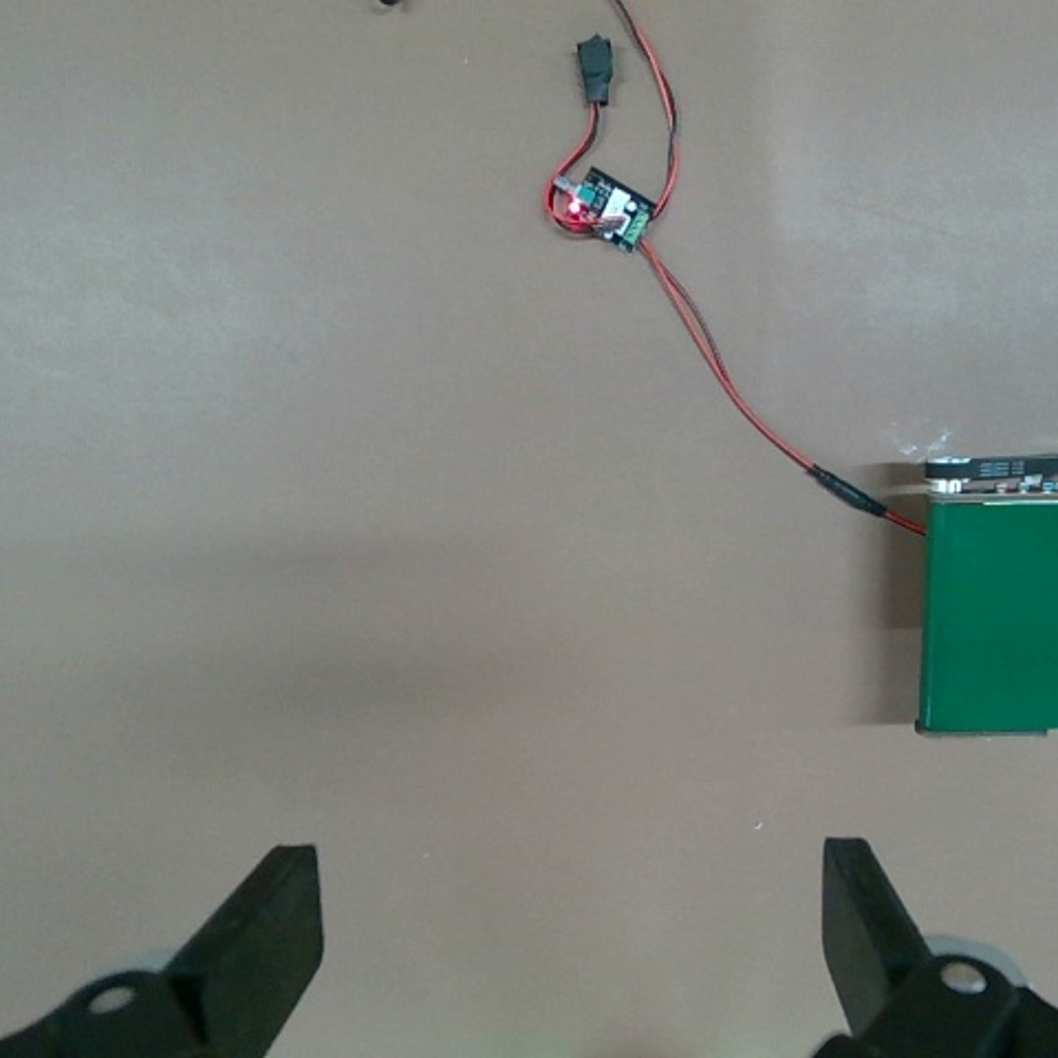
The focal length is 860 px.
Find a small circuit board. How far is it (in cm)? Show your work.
Position in the image: (620, 214)
Edge pixels: (572, 186), (645, 231)
Apparent span = √((645 − 572)² + (231 − 186)²) = 86 px
Real span ≈ 5.5 cm
Distance = focal length × real span / apparent span = 860 × 5.5 / 86 = 55.0 cm
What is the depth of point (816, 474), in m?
0.586
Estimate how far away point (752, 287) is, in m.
0.566
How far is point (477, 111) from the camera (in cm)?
54.7
